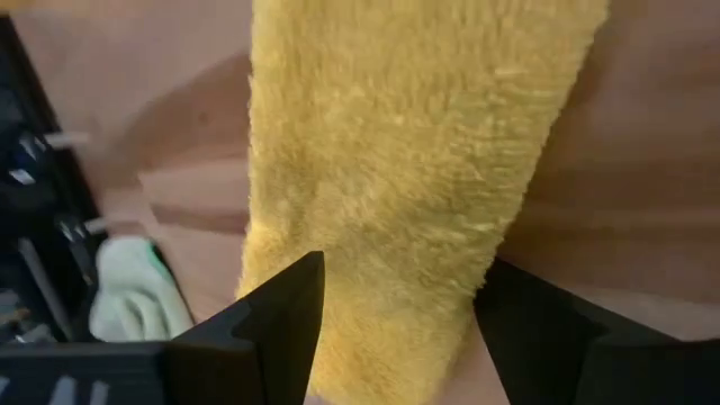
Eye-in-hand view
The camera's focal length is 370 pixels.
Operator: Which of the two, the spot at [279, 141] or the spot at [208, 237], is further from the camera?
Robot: Seen from the camera, of the spot at [279, 141] and the spot at [208, 237] the further one is the spot at [208, 237].
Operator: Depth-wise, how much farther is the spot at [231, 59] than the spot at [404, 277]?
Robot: Relative to the spot at [404, 277], the spot at [231, 59] is further back by 0.032 m.
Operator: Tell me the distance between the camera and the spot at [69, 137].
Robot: The z-distance from the camera to the spot at [69, 137] is 0.328 m.
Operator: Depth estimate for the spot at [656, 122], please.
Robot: The photo places the spot at [656, 122] at a depth of 0.066 m.
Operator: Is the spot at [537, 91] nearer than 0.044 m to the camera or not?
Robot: Nope
